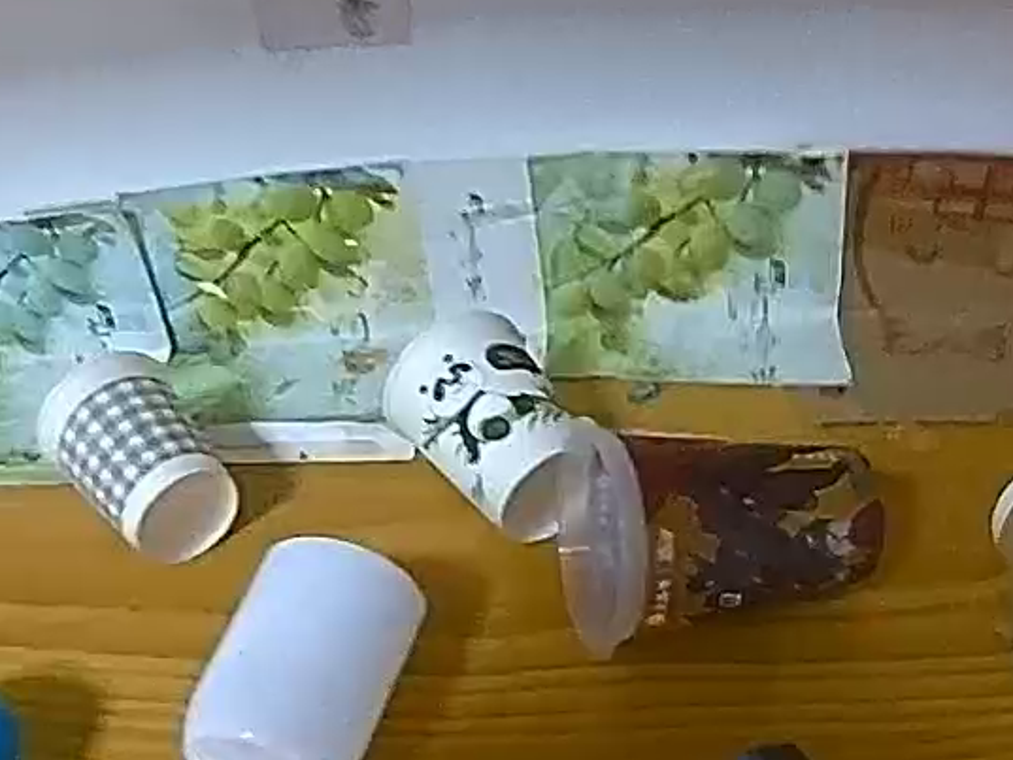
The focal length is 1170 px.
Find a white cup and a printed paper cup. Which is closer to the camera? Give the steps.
White cup: pixel (283, 715), depth ≈ 38.1 cm
Printed paper cup: pixel (116, 425), depth ≈ 50.4 cm
Depths: 38.1 < 50.4
Closer: white cup
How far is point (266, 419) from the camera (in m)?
0.584
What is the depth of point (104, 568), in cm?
52.4
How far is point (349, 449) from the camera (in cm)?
55.4
